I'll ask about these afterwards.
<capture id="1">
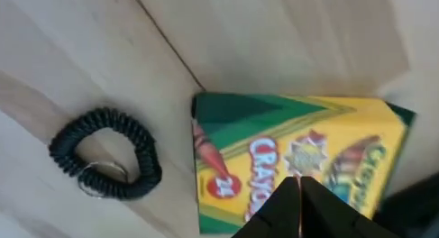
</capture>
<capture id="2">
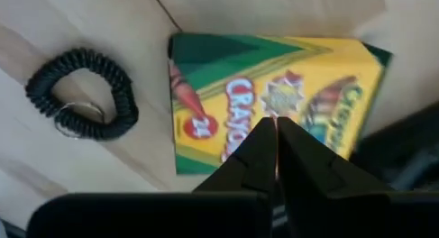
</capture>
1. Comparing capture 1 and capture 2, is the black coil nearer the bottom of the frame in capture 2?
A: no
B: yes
A
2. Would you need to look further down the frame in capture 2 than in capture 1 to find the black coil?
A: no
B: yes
A
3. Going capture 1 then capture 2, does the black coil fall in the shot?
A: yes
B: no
B
